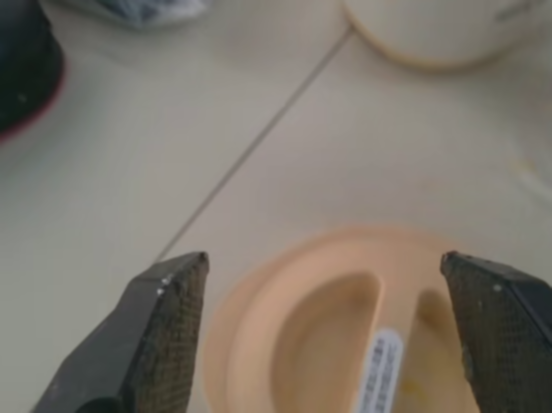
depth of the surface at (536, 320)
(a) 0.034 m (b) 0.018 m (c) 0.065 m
(c)
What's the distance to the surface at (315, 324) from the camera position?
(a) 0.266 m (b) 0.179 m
(b)
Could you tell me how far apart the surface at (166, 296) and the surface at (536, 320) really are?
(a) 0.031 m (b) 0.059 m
(b)
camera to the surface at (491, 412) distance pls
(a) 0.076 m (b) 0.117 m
(a)
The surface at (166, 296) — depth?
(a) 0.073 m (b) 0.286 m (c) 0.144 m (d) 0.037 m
(a)
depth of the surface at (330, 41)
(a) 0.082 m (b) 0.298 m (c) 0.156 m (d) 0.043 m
(b)
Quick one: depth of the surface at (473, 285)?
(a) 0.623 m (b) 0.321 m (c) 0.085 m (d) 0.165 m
(c)
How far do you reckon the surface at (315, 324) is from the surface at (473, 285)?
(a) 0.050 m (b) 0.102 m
(b)
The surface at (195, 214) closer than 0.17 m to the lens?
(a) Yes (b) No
(b)
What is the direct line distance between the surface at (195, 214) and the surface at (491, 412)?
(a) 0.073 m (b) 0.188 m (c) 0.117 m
(b)
